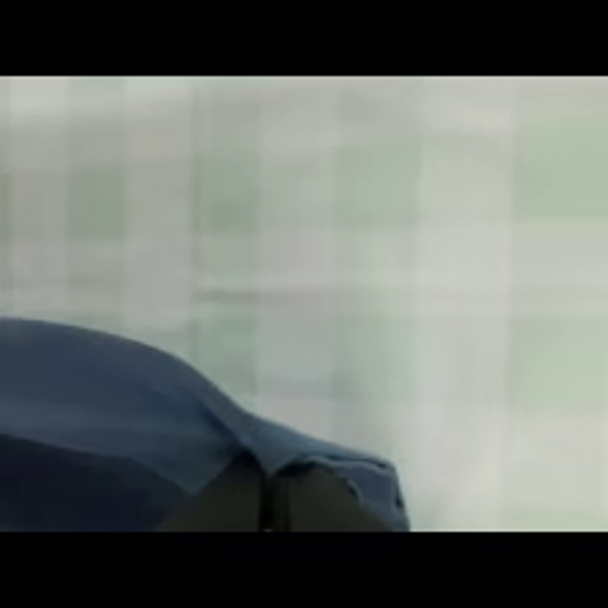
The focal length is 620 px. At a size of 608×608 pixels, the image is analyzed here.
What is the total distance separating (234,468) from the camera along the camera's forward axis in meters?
0.168

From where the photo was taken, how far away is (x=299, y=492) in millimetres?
152

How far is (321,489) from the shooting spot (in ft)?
0.500

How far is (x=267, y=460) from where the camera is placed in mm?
178

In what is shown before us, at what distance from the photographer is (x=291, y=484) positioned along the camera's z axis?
158mm

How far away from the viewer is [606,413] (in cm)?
26.6

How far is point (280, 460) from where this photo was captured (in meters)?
0.178
